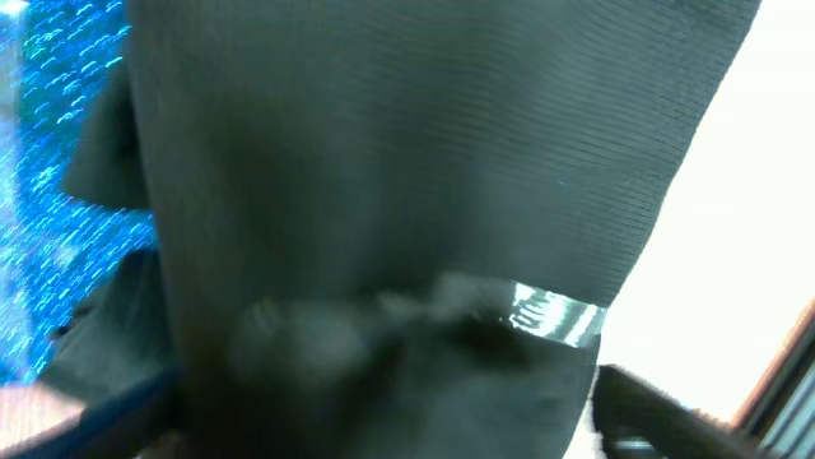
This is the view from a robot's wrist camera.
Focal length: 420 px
**Are my finger tips less than 10 cm off from the sparkly blue garment at (x=49, y=262)?**
nope

